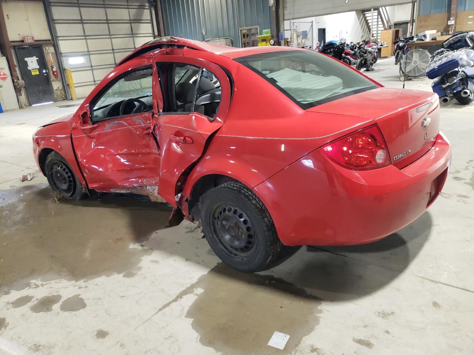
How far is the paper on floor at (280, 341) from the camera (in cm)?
189.0
